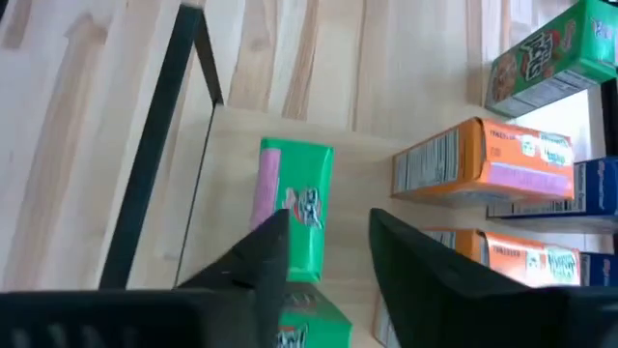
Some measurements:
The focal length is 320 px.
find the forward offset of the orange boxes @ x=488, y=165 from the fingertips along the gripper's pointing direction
8.0 cm
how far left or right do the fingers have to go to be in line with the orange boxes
9.8 cm to the right
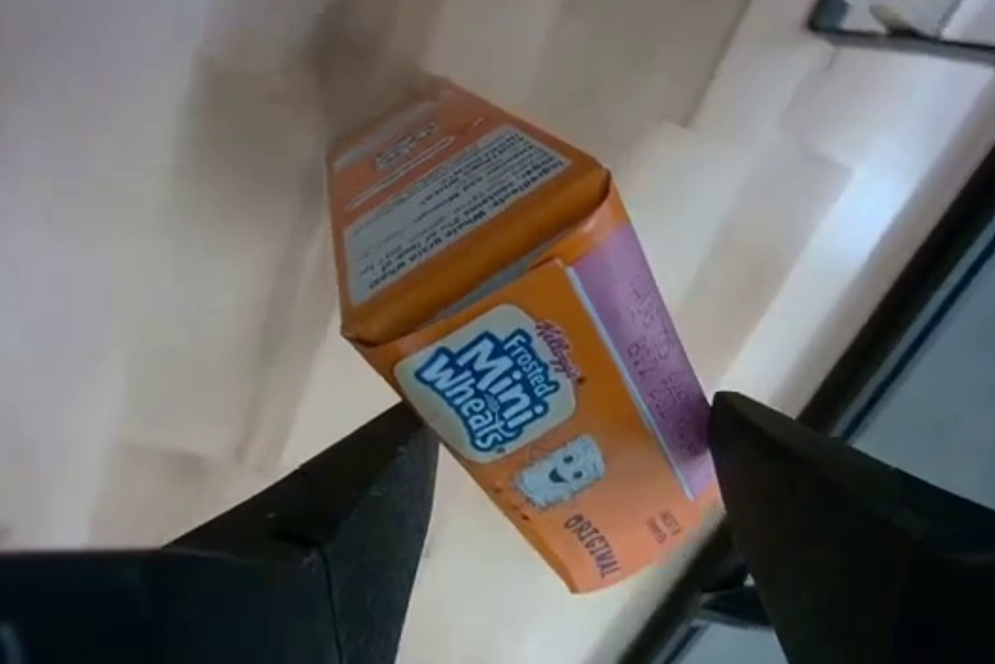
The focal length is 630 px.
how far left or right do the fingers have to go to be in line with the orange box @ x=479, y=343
1.8 cm to the left
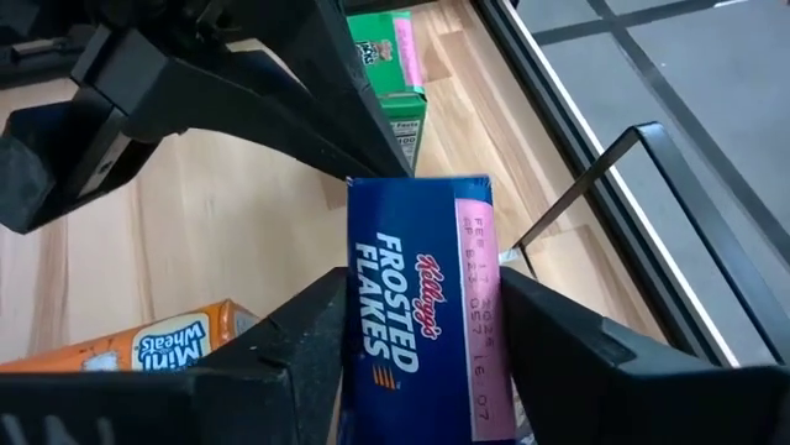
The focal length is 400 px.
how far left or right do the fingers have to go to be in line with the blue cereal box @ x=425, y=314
0.3 cm to the left
